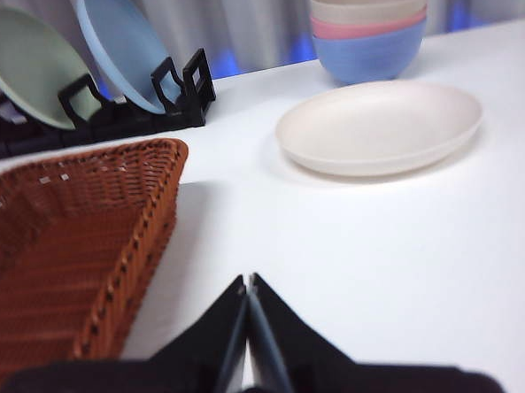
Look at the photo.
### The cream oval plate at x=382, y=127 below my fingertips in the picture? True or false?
false

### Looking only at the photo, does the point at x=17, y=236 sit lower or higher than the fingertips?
higher

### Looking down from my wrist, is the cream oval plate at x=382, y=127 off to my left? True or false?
false

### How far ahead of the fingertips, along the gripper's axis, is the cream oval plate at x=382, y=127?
0.338 m

